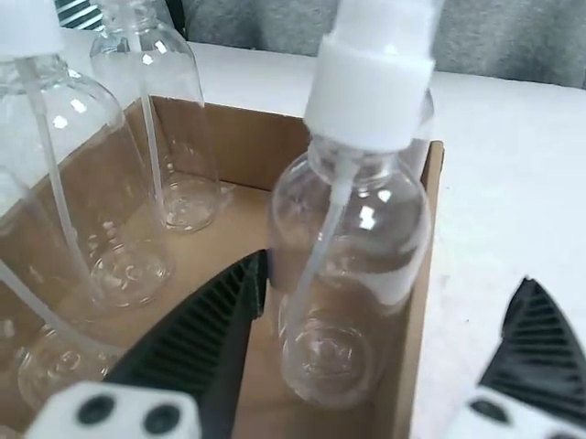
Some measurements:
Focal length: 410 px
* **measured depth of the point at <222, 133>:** 238mm
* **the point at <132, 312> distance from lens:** 191mm
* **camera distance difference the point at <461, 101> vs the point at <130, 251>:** 146mm
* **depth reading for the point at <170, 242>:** 222mm
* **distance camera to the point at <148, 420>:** 72mm
